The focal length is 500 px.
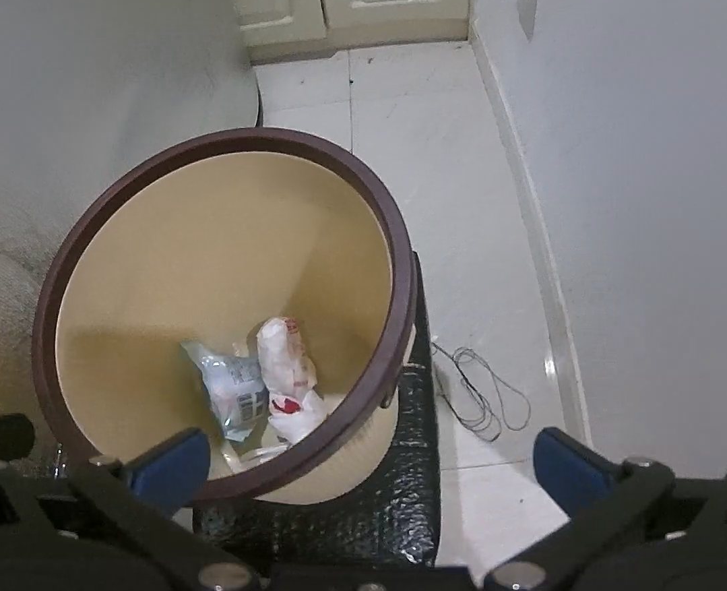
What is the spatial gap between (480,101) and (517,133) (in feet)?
0.657

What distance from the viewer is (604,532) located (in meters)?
0.062

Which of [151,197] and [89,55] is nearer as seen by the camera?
[151,197]

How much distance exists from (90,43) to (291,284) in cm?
36.4

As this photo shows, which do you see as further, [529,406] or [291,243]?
[529,406]

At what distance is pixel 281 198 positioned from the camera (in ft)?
1.221

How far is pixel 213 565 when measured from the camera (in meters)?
0.056

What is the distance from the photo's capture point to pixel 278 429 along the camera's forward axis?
0.464m

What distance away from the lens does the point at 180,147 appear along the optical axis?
1.081ft

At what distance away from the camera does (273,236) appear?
417 millimetres

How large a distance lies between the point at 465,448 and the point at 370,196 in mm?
526

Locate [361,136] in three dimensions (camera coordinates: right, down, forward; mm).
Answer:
(-5, -332, 1013)

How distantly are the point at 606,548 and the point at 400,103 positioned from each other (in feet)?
3.578

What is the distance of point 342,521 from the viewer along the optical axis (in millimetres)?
463

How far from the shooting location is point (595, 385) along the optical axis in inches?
24.07

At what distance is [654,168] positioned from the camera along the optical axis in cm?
40.5

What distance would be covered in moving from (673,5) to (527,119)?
50.6cm

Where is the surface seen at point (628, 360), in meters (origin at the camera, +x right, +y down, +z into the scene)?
(0.298, 0.073, 0.506)

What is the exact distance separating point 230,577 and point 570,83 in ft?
2.239

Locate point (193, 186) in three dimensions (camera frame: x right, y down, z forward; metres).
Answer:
(-0.127, -0.081, 0.352)

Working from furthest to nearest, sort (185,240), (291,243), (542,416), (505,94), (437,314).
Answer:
(505,94)
(437,314)
(542,416)
(291,243)
(185,240)

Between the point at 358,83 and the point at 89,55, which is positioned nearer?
the point at 89,55

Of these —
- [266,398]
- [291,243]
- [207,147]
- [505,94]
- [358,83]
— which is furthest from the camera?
[358,83]
